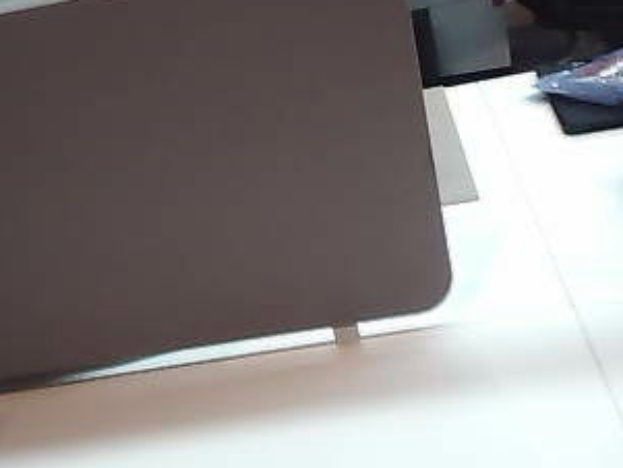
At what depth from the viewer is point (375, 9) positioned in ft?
2.278

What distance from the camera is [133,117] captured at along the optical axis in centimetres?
73.5

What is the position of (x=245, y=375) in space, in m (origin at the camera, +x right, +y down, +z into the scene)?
(-0.059, 0.125, 0.832)

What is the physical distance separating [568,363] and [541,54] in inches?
109.26

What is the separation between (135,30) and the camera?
0.703 m

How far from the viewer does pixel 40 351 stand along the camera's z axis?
0.846m

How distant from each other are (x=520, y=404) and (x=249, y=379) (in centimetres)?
23.8

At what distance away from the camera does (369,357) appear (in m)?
0.820

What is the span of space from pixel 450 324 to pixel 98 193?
32.8 cm

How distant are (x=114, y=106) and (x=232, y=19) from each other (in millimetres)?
117

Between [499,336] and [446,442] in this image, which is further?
[499,336]

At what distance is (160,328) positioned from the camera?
82.9 cm

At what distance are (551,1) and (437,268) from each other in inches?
96.71

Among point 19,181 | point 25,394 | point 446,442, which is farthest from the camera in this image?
point 25,394

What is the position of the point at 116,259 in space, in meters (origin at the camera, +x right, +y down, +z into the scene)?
(-0.165, 0.022, 0.797)

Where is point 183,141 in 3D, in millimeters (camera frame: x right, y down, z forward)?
(-102, -73, 743)

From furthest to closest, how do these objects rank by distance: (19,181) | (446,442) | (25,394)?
1. (25,394)
2. (19,181)
3. (446,442)

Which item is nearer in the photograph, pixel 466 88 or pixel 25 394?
pixel 25 394

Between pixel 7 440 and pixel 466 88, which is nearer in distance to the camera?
pixel 7 440

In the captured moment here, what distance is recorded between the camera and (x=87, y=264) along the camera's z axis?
0.799m

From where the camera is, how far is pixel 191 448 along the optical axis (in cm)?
75.2

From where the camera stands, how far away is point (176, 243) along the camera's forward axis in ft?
2.584

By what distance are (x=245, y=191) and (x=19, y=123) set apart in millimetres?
185
